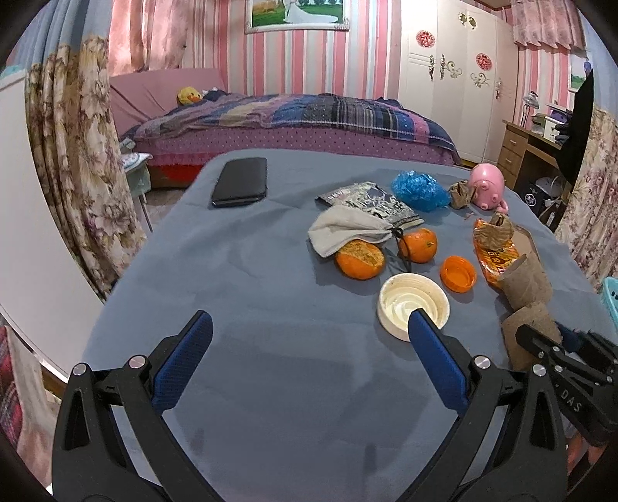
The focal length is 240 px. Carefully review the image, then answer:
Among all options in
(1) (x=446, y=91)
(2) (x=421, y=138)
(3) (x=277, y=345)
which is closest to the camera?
(3) (x=277, y=345)

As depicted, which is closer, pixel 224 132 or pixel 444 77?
pixel 224 132

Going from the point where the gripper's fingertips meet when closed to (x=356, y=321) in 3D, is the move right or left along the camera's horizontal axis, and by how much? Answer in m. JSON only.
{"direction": "right", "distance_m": 0.038}

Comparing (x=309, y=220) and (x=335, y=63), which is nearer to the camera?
(x=309, y=220)

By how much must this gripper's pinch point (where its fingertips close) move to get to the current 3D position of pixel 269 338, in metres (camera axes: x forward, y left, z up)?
(0.036, 0.029, -0.034)

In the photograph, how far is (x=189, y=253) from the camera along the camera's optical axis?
233 mm

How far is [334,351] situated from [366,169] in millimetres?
326

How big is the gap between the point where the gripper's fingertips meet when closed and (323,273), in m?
0.091

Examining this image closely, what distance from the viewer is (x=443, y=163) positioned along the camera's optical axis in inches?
43.46

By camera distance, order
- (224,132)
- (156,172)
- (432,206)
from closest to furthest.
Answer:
(432,206) → (224,132) → (156,172)

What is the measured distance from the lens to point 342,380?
0.141 metres

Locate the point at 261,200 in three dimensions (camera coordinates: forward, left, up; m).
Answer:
(0.304, 0.062, 0.058)

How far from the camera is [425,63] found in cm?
172.9

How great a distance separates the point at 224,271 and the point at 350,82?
3.163 meters

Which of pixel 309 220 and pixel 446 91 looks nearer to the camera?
pixel 309 220

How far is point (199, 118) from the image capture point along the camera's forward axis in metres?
1.198

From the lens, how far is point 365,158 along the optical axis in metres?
0.467

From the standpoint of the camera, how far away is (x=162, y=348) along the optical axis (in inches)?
2.89

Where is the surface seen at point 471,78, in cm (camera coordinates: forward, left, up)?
(167.7, -180.9, 185.3)

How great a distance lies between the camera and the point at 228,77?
2556 millimetres

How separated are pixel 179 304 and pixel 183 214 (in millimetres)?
163

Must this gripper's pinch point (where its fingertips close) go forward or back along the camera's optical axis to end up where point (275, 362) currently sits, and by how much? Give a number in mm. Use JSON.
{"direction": "forward", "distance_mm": 21}

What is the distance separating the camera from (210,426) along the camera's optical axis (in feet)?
0.360

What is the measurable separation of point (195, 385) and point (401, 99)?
107.51 inches

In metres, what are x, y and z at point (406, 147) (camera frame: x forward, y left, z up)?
(1.109, -0.514, 0.517)

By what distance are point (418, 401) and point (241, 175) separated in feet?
1.229

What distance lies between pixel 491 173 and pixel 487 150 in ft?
9.094
